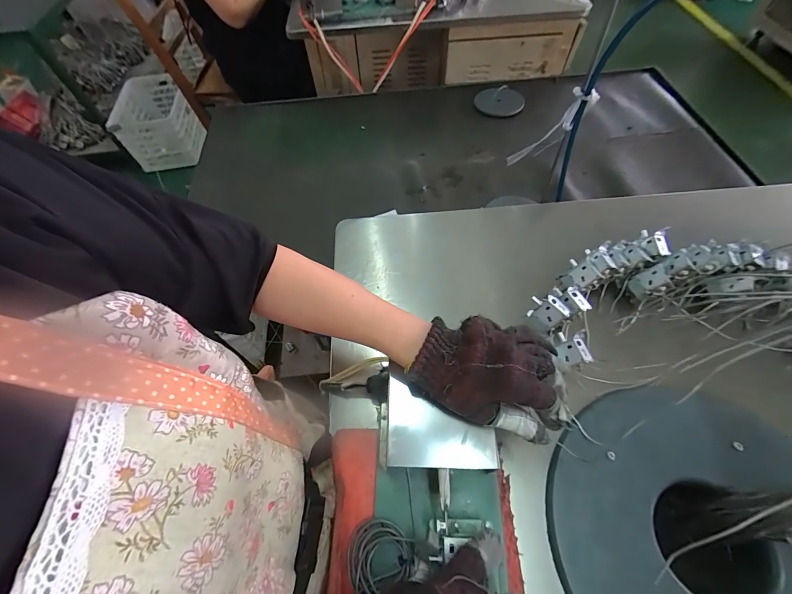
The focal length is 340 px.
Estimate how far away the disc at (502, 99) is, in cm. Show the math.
Opposite edges: (474, 107), (523, 97)
Actual size ~ 16.6 cm
Size in pixels = sqrt((523 - 474)**2 + (107 - 97)**2) = 50 px
Distance from the camera = focal length * actual size / size in pixels = 340 * 16.6 / 50 = 112.9 cm
